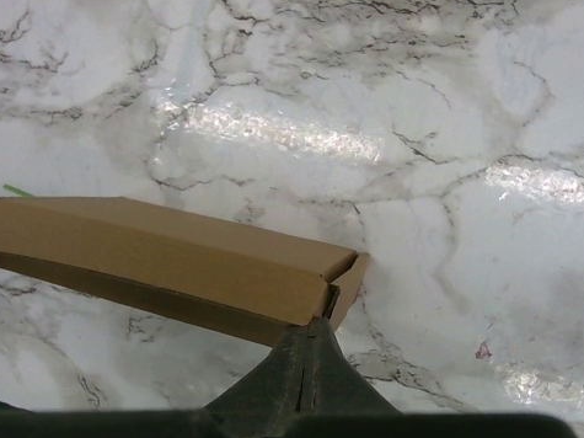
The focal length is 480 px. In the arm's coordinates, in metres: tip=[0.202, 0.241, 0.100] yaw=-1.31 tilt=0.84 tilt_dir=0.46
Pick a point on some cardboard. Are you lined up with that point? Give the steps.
Cardboard: pixel (246, 282)
Spot straight below the gripper: (354, 299)
Gap right in the image ~ -0.021 m
Gap up in the image ~ 0.015 m
Image right, in the arm's axes = (cos(yaw), sin(yaw)) = (cos(-1.31), sin(-1.31)) = (0.258, -0.966)
Image up, in the arm's axes = (-sin(yaw), cos(yaw)) = (0.966, 0.258)
Move = gap right * image right + gap up * image up = -0.021 * (0.258, -0.966) + 0.015 * (0.966, 0.258) = (0.009, 0.024) m
New position = tip + move = (0.202, 0.241) + (0.009, 0.024) = (0.211, 0.265) m
Length of the move = sqrt(0.009**2 + 0.024**2) = 0.026 m
Lined up (within 0.02 m)? 0.026 >= 0.02, so no
